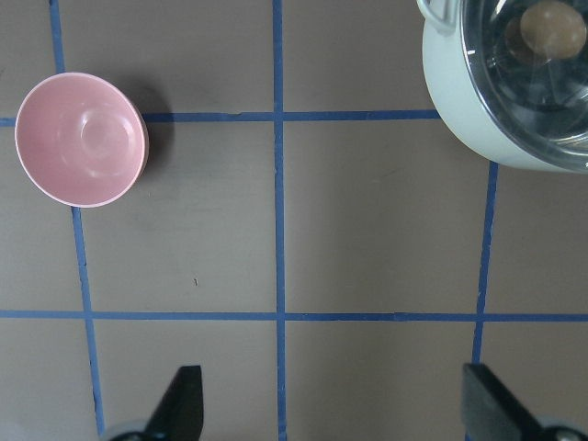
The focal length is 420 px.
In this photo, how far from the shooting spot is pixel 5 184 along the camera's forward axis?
497mm

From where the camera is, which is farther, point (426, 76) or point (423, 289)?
point (423, 289)

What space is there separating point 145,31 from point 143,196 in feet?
0.59

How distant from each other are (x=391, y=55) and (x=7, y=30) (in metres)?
0.42

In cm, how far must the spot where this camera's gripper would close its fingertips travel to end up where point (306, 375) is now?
39.7

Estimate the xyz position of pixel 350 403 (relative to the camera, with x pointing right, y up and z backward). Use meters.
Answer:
(0.067, -0.234, -0.539)

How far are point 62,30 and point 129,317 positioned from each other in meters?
0.34

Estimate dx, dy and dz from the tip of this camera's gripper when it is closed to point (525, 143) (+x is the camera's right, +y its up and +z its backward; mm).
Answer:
(169, 119, -177)

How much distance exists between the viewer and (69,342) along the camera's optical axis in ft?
1.76

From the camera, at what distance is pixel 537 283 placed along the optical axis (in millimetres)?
497

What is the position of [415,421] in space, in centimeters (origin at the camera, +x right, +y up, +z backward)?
(15.0, -25.7, -54.1)

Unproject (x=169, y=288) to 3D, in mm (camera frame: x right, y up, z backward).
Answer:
(-156, -83, -516)

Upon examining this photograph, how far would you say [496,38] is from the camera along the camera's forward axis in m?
0.41

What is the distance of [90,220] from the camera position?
19.76 inches

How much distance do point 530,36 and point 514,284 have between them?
271 mm

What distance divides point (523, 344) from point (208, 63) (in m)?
0.49

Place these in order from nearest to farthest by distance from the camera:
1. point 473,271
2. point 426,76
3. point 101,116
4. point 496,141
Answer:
point 496,141
point 426,76
point 101,116
point 473,271

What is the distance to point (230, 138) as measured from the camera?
47.6 cm

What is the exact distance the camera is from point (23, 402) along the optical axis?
0.56 metres

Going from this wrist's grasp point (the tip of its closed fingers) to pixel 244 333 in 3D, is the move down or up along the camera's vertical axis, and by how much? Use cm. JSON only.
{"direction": "down", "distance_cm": 8.2}

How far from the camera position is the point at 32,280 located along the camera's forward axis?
52.1cm

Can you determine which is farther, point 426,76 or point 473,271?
point 473,271

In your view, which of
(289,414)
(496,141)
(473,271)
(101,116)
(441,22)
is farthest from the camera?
(289,414)

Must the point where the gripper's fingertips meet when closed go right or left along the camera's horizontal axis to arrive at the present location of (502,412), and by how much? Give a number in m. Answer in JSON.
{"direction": "right", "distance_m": 0.045}

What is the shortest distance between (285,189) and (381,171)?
0.363 ft

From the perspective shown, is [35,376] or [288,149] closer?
[288,149]

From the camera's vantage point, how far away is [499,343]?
20.24 inches
